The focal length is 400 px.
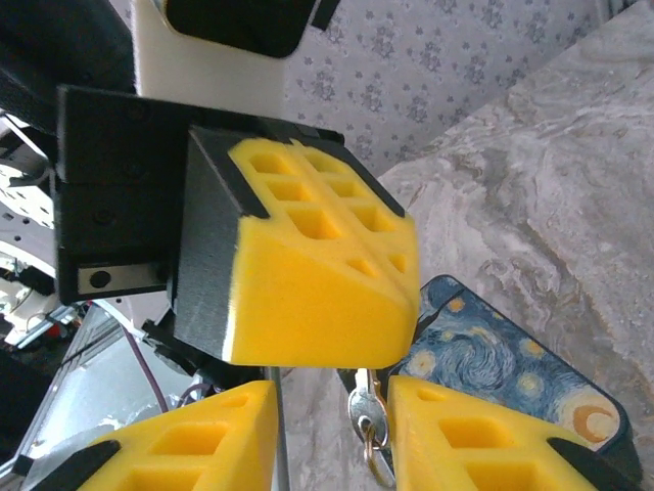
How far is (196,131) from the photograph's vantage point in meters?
0.10

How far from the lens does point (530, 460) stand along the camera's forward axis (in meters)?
0.06

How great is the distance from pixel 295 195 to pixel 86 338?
1.07 meters

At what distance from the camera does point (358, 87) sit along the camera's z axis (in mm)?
665

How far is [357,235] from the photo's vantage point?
88 millimetres

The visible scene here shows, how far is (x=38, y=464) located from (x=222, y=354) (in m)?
0.83

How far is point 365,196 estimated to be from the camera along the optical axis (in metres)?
0.11

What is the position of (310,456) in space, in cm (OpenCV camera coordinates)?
(-1.8, 20.5, 38.6)

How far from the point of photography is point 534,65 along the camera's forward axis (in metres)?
0.70

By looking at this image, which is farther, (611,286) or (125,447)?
(611,286)

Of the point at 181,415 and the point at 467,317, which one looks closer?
the point at 181,415

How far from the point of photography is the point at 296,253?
0.08 metres

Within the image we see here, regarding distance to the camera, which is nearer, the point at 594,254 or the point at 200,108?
the point at 200,108

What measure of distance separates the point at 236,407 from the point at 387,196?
6.8 cm

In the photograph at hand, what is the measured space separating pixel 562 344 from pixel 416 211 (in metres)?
0.28

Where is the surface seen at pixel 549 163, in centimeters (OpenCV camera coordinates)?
(26.4, -9.9, 47.3)

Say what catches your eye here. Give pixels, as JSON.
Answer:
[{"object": "thin wire ring", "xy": [376, 462]}, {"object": "small silver metal key", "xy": [362, 412]}]

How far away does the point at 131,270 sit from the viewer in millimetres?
128
